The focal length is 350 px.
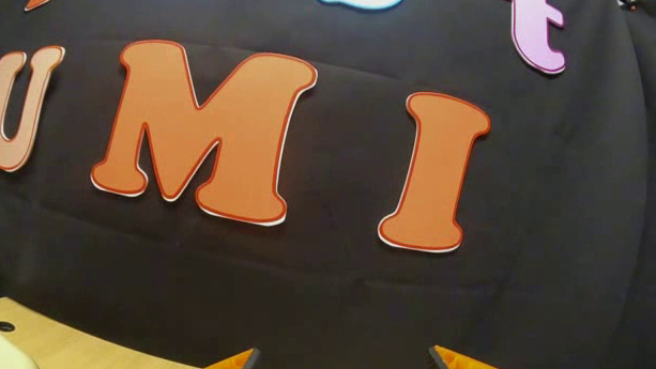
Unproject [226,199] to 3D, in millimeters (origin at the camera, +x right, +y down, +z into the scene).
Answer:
(-158, 25, 515)

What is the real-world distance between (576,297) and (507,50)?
63.3cm

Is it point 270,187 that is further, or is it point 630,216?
point 630,216

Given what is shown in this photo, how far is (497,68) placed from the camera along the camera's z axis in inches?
22.36

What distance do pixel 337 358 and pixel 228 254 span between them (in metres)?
0.307

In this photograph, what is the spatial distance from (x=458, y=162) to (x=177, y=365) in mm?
700

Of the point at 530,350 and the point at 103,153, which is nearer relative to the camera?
the point at 103,153

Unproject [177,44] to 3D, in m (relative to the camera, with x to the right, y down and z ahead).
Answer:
(-0.263, -0.279, 0.509)

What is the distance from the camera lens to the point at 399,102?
21.64 inches

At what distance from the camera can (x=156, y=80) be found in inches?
19.76

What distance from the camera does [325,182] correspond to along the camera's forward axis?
0.536 metres

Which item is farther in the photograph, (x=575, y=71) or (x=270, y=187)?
(x=575, y=71)

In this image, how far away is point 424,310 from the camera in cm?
56.9

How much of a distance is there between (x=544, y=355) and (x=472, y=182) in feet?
1.722

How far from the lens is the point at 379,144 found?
546 mm

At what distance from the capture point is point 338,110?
537 millimetres

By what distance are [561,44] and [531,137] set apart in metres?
0.290

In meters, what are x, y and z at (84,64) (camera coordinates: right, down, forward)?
(-0.464, -0.264, 0.490)

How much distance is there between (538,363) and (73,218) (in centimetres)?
105.1

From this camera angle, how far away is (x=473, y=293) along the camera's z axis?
57.6 centimetres

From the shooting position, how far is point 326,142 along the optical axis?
535mm
